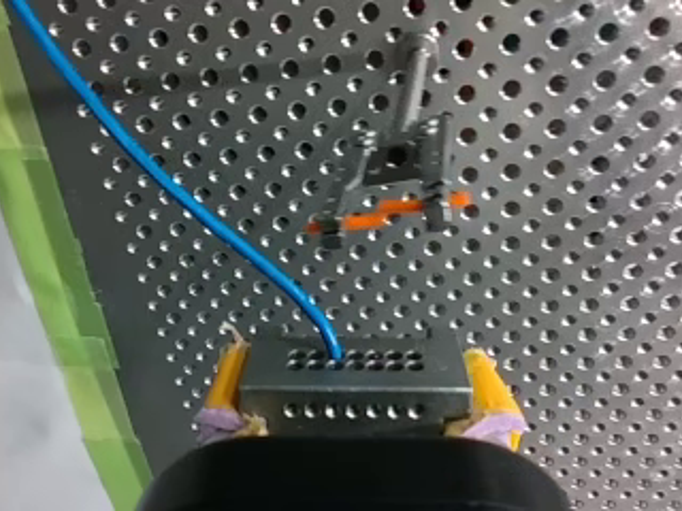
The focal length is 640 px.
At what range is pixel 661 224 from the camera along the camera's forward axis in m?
0.314

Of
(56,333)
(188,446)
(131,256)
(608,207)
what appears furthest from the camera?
(188,446)

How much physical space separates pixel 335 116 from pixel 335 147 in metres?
0.016

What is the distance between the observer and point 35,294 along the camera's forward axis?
0.400 m

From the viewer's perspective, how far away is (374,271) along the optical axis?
352 mm

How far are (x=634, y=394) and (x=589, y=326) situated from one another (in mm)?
56

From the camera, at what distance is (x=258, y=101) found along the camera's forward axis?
0.313 meters

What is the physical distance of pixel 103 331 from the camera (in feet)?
1.332

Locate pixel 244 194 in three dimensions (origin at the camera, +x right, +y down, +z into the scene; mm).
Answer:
(-52, -32, 344)

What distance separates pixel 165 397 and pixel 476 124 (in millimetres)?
270

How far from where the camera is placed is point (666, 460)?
39.0 cm

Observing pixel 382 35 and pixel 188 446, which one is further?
pixel 188 446

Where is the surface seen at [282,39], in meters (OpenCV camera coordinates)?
(-0.027, -0.099, 0.297)

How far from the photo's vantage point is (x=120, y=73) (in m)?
0.317

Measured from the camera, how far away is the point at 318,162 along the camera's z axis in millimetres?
325

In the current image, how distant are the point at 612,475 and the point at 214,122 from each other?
1.058 feet

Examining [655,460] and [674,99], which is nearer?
[674,99]

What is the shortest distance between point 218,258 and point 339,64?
13.2 cm

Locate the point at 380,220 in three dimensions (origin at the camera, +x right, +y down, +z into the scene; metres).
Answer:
(0.010, -0.009, 0.157)

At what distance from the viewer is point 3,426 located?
0.475m

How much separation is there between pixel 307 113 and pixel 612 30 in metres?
0.139

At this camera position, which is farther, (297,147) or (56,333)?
(56,333)

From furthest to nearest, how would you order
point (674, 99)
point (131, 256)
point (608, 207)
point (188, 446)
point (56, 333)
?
1. point (188, 446)
2. point (56, 333)
3. point (131, 256)
4. point (608, 207)
5. point (674, 99)
